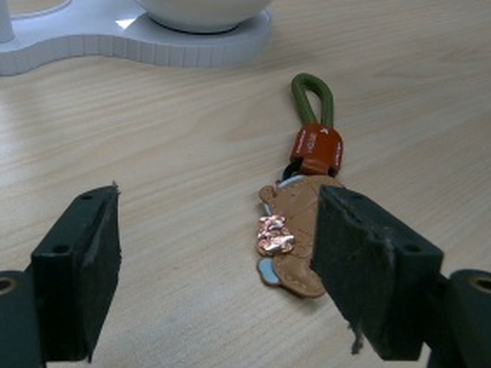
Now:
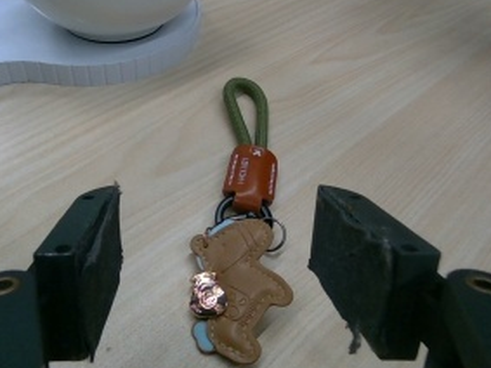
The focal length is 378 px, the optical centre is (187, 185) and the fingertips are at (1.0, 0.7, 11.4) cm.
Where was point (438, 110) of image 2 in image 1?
out of view
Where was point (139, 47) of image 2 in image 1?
[216, 39]
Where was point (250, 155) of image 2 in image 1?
[318, 131]
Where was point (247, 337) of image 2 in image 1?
[313, 274]
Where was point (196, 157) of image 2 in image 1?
[264, 131]
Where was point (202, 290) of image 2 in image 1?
[270, 230]
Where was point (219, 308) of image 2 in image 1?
[286, 246]
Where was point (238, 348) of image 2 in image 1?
[304, 282]
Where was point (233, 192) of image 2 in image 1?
[301, 158]
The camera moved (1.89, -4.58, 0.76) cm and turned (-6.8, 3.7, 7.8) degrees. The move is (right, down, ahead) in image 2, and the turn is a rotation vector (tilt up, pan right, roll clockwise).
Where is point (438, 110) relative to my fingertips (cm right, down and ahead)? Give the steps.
In image 1: out of view, so can't triangulate
Depth by eye ≈ 24.6 cm
Right of the camera ≈ 16.5 cm
Down from the camera ≈ -5.0 cm
Offset = (right, down, depth) − fingertips = (16.5, -5.0, 24.6) − (1.0, 0.7, 11.4) = (15.5, -5.7, 13.2) cm
Between the fingers? no
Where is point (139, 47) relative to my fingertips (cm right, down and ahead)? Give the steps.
In image 1: (216, 39)
Lens distortion: small
With the camera's turn undone = (216, 39) rotated by (6.8, -3.7, -7.8) degrees = (168, -16)
Shift in y = -16 − 47 = -63 px
Pixels from centre = -16 − 185 = -201 px
Depth = (focal length × move down − pixels from centre × move ahead) / shift = (378 × (-4.58) − (-201) × 0.76) / (-63) = (-1731.24 − (-152.76)) / (-63) = -1578.48 / (-63) = 25.1 cm
Right of the camera = (x − centre x) × depth / focal length = (139 − 187) × 25.1 / 378 = -3.2 cm
Down from the camera = (y − centre y) × depth / focal length = (47 − 185) × 25.1 / 378 = -9.2 cm
Offset = (right, down, depth) − fingertips = (-3.2, -9.2, 25.1) − (1.0, 0.7, 11.4) = (-4.2, -9.9, 13.7) cm
Between the fingers? no
